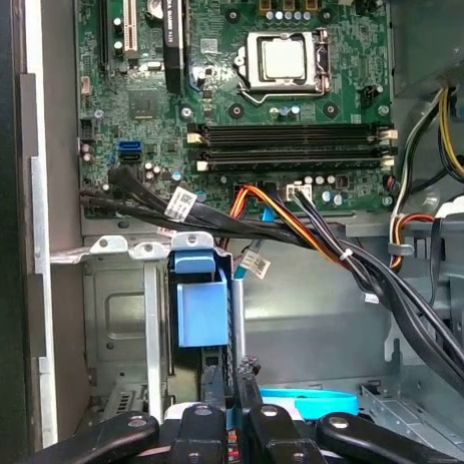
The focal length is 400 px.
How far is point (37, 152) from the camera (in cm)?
15.0
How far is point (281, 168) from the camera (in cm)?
30.1
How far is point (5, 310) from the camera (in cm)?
14.3
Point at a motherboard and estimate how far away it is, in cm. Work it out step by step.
Position in the image: (216, 87)
Endpoints: (79, 98), (390, 98)
Size in the image = 390 - 79 = 311 px
True size ≈ 24.5 cm
Distance from the camera = focal length × true size / size in the image = 400 × 24.5 / 311 = 31.5 cm
